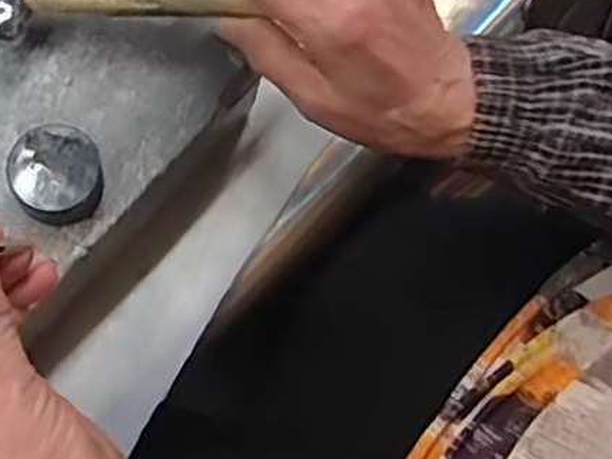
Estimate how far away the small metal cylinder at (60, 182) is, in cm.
35.2
